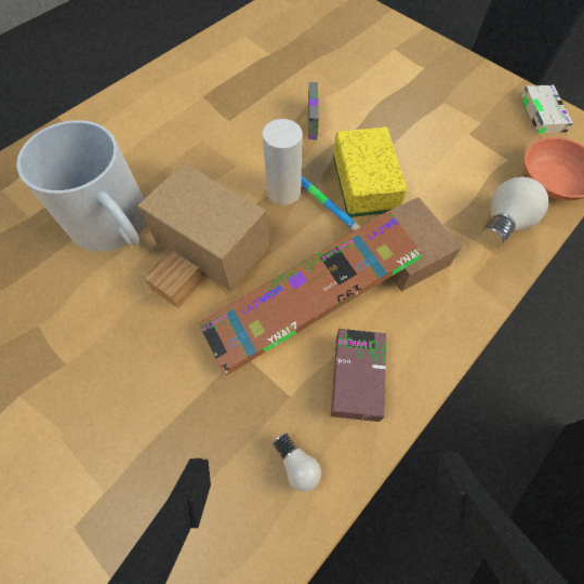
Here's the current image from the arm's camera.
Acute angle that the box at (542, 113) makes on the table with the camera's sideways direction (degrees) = 85
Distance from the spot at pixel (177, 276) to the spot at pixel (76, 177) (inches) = 6.7
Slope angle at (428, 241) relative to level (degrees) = 0
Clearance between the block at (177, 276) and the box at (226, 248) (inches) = 0.2
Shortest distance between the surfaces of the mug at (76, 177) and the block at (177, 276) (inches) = 1.1
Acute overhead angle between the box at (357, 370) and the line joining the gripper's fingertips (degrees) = 83
